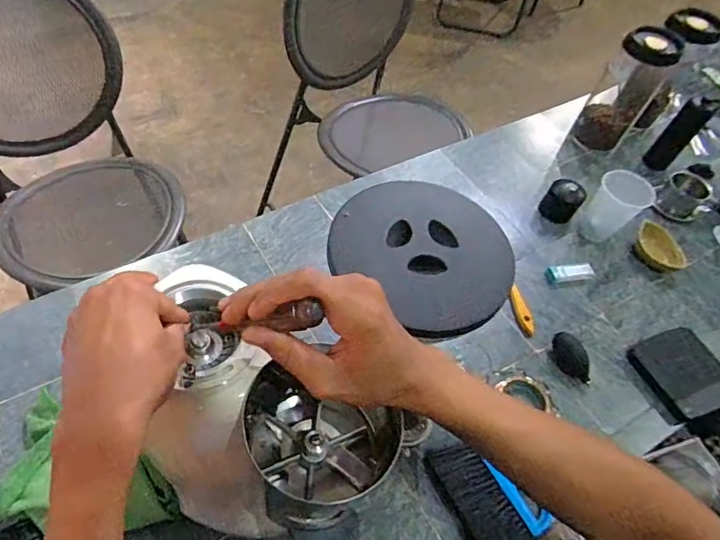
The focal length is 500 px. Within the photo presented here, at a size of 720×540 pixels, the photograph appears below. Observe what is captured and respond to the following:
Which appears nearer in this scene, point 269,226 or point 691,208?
point 269,226

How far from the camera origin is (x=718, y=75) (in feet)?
4.514

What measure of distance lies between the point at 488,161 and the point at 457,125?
1.532ft

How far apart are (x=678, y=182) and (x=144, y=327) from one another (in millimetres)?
1087

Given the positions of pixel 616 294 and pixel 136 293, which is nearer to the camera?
pixel 136 293

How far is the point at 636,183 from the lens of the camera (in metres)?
0.902

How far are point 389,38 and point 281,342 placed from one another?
1.334 m

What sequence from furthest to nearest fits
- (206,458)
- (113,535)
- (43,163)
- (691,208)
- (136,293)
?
(43,163), (691,208), (206,458), (136,293), (113,535)

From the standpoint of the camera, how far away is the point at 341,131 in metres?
1.820

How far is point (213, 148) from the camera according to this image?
2.389 meters

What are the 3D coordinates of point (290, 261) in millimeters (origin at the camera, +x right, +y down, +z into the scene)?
(-121, -15, 846)

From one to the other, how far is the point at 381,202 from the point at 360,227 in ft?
0.137

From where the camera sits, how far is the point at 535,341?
835 mm

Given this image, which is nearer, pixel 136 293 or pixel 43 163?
pixel 136 293

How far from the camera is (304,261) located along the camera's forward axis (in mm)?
845

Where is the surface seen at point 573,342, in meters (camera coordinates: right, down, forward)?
(0.333, 0.115, 0.826)

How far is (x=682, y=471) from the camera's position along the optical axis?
45.23 inches

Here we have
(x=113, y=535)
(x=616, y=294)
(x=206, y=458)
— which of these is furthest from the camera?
(x=616, y=294)

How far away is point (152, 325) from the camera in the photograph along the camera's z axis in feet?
1.089

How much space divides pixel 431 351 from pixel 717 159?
3.931 ft

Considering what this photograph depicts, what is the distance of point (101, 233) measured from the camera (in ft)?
3.531

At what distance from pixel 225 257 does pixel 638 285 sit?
2.385 ft

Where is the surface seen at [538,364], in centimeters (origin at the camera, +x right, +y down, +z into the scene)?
(27.7, 14.8, 81.5)
